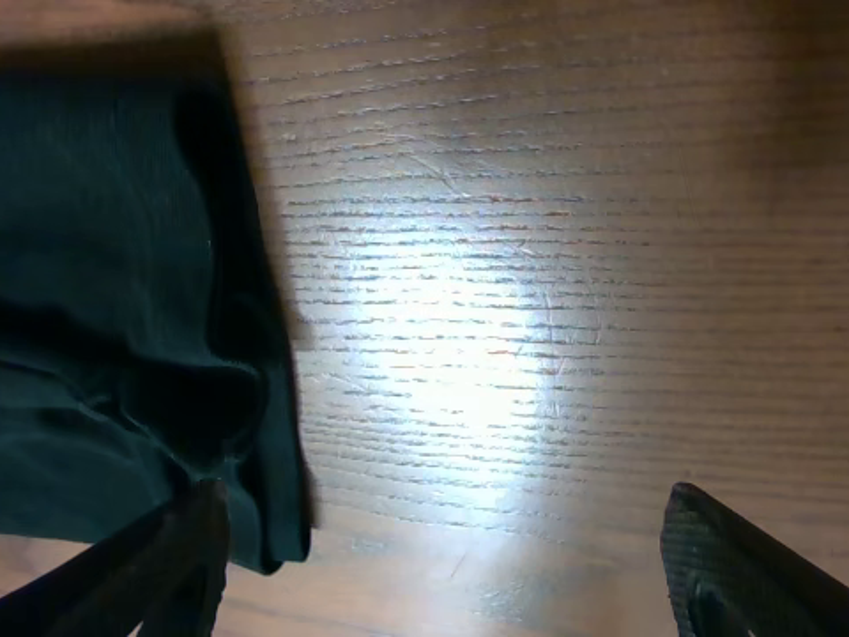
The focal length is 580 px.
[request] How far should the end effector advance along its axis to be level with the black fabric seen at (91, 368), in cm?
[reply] Looks like 7.1 cm.
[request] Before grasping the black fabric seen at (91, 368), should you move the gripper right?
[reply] No
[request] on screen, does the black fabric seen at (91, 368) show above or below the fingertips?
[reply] The black fabric seen at (91, 368) appears above the fingertips in the photo.
